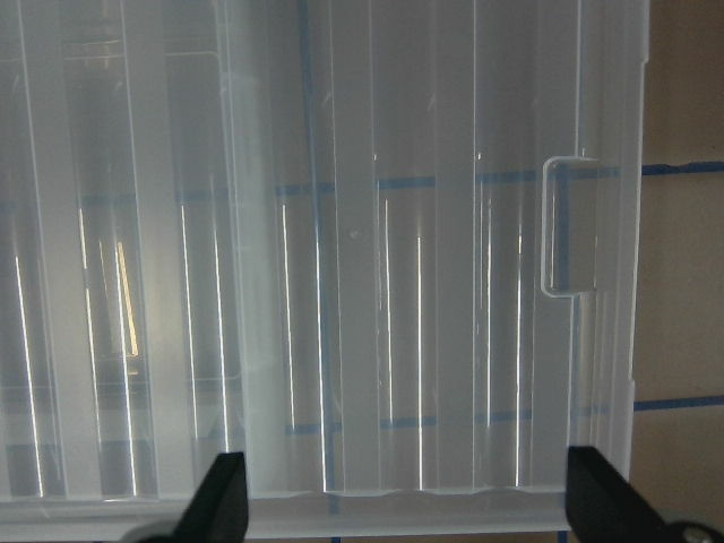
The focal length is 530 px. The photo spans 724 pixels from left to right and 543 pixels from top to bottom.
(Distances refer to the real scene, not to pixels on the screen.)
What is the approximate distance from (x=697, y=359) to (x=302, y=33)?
50.5 cm

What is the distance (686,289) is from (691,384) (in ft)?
0.33

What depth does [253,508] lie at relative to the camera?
1.232 ft

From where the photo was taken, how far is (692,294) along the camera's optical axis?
0.53 metres

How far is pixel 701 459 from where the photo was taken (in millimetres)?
551

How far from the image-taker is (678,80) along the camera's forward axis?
498 mm

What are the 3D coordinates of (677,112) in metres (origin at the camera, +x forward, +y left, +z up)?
(0.502, -0.299, 0.152)

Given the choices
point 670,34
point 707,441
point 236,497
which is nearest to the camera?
point 236,497

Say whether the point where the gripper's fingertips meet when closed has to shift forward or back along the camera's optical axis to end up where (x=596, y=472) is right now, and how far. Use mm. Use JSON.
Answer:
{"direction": "back", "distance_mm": 32}

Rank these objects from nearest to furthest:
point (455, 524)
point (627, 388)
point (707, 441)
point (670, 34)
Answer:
point (627, 388) < point (455, 524) < point (670, 34) < point (707, 441)

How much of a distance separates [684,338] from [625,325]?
26.8 cm

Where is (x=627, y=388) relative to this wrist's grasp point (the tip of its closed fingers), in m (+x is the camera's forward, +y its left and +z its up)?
(0.168, -0.152, -0.015)

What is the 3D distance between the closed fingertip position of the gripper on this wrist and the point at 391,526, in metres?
0.23

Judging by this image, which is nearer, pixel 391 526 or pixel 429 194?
pixel 391 526

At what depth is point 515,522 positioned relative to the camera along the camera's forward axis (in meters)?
0.35

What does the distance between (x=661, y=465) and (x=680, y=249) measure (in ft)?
0.75

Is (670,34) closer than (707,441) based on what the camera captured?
Yes

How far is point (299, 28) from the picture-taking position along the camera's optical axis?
1.580 ft

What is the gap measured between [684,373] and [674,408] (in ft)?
0.13

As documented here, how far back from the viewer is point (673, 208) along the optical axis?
514mm

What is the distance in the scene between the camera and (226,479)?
0.13 meters

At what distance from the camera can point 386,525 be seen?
1.170 feet

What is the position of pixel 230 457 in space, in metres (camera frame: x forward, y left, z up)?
(0.139, 0.035, -0.049)

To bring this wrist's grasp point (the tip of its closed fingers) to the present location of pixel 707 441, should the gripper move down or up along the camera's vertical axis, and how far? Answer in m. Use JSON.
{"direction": "down", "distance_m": 0.121}

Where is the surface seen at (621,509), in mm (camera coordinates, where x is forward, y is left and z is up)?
(113, -56, -51)

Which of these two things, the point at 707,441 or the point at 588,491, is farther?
the point at 707,441

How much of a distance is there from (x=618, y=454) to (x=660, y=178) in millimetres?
298
